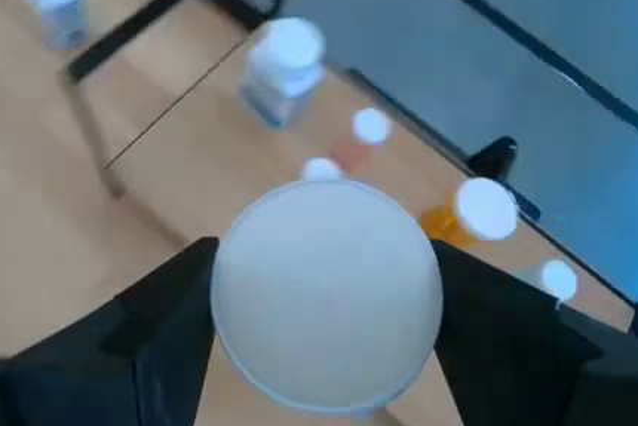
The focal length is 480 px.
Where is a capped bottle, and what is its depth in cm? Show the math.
Location: (327, 290)
Endpoints: (327, 178), (327, 411)
Apparent size = 411 - 178 = 233 px
Physical size ≈ 4.3 cm
Distance from the camera = focal length · physical size / apparent size = 480 · 4.3 / 233 = 8.9 cm
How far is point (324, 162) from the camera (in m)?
0.321
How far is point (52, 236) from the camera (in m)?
0.372
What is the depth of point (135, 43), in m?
0.445
